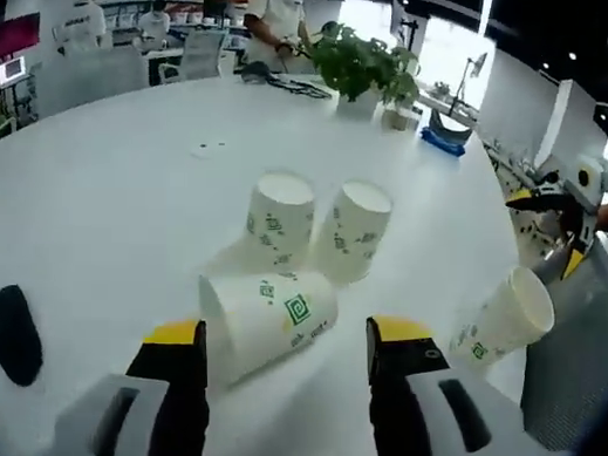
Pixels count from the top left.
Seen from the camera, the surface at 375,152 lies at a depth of 0.54m.
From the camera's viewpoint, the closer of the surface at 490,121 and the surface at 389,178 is the surface at 389,178.
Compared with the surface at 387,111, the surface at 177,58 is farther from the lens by 1.23m.
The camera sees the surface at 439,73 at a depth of 4.02m.
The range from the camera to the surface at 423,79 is 4.29m.
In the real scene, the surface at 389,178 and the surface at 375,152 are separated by 0.12m, point to point.
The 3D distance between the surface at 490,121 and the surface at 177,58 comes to 5.76m.
